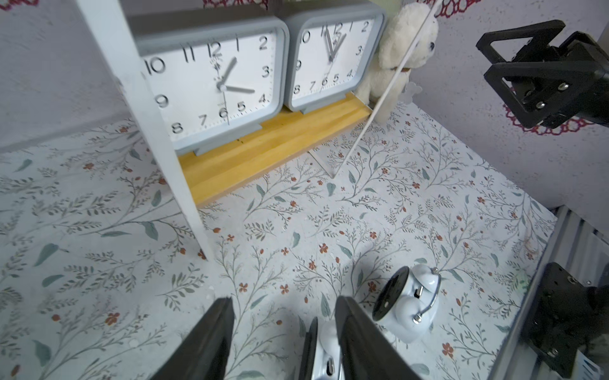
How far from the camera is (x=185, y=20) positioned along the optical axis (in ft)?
0.536

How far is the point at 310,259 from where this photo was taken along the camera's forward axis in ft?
1.158

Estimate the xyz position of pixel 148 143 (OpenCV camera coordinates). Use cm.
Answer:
(-7.9, -2.3, 12.0)

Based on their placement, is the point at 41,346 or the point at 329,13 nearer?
the point at 329,13

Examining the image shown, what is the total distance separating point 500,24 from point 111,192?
34.95 inches

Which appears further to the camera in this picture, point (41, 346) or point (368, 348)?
point (41, 346)

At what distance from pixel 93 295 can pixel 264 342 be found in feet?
0.756

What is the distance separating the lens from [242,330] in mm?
288

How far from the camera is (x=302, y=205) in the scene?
1.316ft

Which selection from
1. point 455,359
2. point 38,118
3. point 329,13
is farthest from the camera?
point 38,118

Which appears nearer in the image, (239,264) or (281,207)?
(239,264)

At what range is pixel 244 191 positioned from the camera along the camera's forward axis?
39.4cm

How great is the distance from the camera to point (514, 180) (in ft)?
1.944

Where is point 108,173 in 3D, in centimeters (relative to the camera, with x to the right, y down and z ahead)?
(-31.2, -2.3, 36.6)

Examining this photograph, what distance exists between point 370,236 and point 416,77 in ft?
1.884

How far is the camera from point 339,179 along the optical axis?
449 millimetres

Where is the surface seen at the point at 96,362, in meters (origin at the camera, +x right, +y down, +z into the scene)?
(-0.225, 0.191, 0.247)

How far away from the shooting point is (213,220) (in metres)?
0.357

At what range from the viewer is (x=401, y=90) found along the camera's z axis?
0.516 m

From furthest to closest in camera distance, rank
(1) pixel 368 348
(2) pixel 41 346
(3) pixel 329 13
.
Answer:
(2) pixel 41 346 → (3) pixel 329 13 → (1) pixel 368 348

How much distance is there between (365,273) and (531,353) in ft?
0.929

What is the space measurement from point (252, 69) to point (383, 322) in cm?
32.2

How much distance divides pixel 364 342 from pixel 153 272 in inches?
12.95
